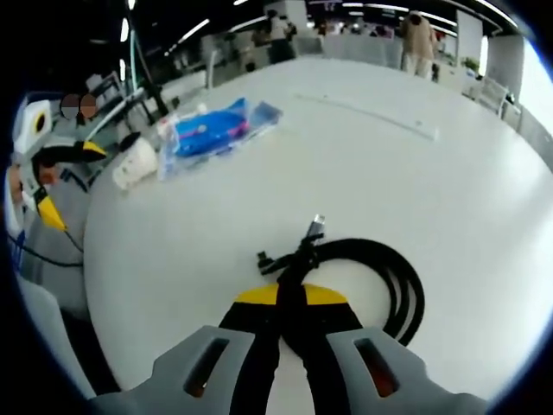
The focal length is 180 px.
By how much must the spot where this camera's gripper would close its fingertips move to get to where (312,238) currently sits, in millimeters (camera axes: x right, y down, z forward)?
(7, -29, 5)

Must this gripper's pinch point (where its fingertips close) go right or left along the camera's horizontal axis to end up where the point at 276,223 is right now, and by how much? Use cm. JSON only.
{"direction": "left", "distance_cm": 2.1}

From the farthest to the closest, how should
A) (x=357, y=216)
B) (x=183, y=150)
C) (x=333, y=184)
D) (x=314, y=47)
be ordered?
(x=314, y=47) > (x=183, y=150) > (x=333, y=184) > (x=357, y=216)

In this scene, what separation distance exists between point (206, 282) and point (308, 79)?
0.535 metres

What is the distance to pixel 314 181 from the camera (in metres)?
0.191

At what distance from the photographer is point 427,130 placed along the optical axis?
23.0 centimetres

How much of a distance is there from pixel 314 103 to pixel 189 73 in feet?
15.116

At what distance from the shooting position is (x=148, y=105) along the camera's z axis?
3.731 feet

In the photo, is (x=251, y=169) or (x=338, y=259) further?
(x=251, y=169)

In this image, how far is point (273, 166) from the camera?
215mm

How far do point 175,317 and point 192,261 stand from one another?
59mm

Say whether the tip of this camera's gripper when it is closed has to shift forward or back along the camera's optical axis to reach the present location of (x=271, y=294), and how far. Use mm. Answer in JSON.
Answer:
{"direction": "back", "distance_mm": 40}

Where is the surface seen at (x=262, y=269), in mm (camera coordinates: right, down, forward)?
(-19, 52, 135)

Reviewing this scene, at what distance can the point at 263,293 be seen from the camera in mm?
88

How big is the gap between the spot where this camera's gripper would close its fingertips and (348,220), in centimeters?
6.5

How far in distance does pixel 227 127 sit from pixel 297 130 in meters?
0.108

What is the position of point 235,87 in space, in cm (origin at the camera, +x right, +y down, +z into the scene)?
(-17.1, -38.1, 50.9)

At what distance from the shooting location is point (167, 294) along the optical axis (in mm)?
132

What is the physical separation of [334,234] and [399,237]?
60mm

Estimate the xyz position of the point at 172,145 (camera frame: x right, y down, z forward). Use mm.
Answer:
(-204, -101, 270)

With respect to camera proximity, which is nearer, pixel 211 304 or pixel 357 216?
pixel 211 304

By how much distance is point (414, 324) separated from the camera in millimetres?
84

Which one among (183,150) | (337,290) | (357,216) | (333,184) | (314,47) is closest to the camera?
(337,290)

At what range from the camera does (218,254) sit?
0.504 ft

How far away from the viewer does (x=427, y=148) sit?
20.2cm

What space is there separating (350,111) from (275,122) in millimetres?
140
